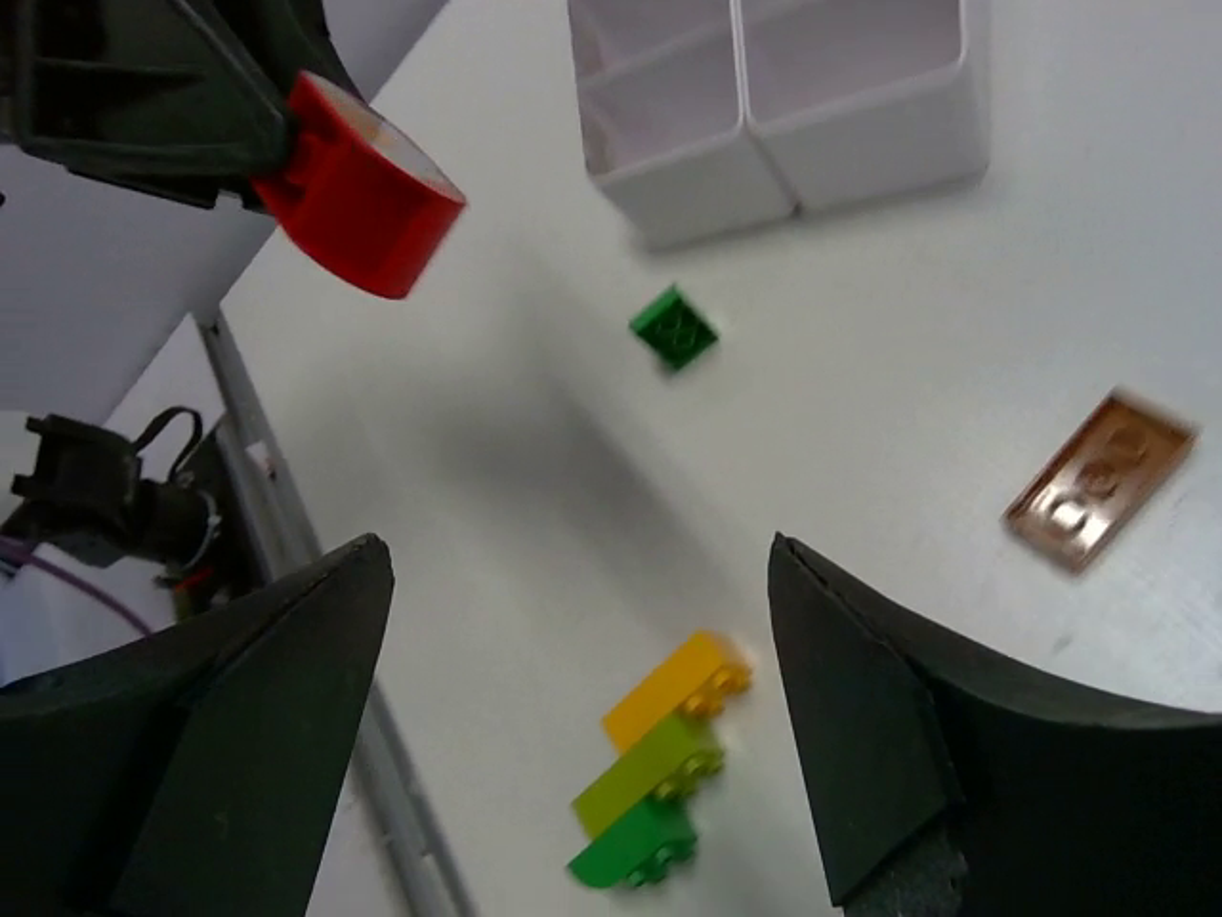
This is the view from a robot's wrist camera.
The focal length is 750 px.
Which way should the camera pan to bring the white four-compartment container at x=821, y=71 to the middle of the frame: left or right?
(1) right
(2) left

1

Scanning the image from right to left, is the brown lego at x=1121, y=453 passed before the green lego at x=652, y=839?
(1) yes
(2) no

1

